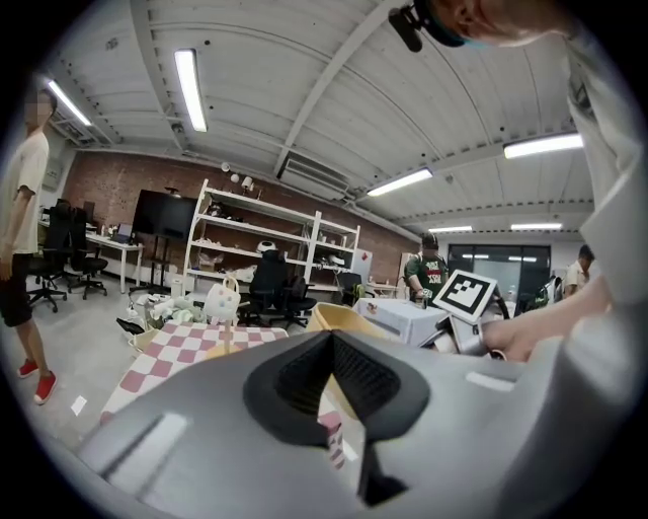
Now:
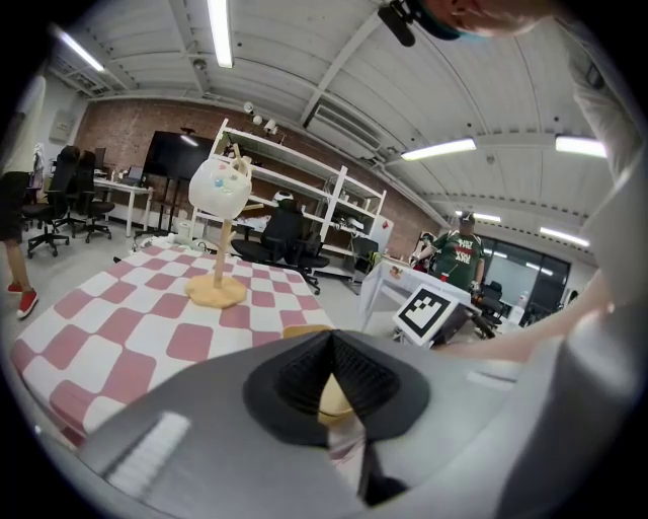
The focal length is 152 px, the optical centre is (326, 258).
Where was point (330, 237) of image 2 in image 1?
[315, 277]
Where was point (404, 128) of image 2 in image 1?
[366, 168]
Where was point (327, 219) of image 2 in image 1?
[309, 261]
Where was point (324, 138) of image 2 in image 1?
[297, 186]
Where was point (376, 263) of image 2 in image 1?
[359, 295]
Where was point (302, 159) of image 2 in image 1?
[279, 210]
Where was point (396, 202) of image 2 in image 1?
[372, 231]
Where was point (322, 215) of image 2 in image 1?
[304, 258]
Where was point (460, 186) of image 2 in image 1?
[427, 206]
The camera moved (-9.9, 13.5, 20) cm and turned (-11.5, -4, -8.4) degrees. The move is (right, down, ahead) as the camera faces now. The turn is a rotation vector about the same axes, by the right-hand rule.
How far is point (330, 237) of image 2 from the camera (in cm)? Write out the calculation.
Match in image 1: (315, 277)
Lens distortion: small
With the camera's turn undone = (315, 277) rotated by (11.5, 4, 8.4) degrees = (325, 245)
Shift in y = 245 - 237 = 8 px, too small to triangulate
Depth ≈ 305.0 cm
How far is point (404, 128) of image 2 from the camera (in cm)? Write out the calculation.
Match in image 1: (366, 168)
Lens distortion: too large to triangulate
Depth ≈ 179.4 cm
